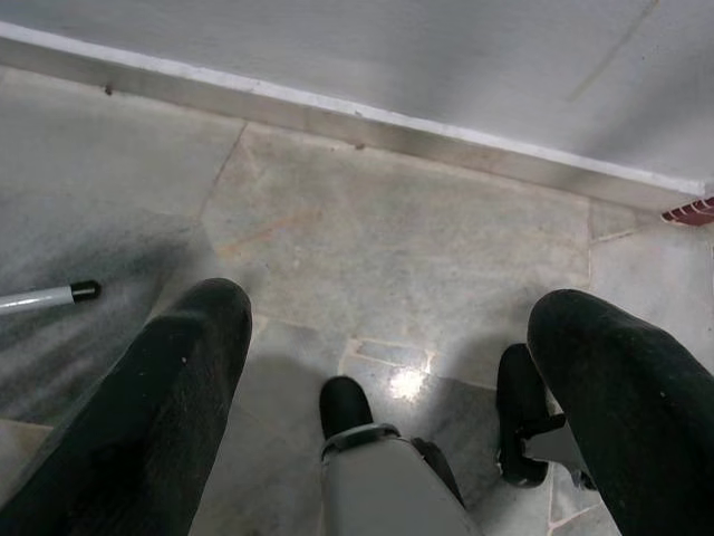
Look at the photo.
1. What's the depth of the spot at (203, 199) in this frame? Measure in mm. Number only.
689
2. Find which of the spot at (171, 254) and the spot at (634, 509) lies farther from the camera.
spot at (171, 254)
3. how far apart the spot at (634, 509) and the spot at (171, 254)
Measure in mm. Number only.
687
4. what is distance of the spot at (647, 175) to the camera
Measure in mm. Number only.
648
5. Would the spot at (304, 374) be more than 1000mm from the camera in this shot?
No
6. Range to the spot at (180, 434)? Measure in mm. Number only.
64
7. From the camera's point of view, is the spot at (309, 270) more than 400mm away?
Yes
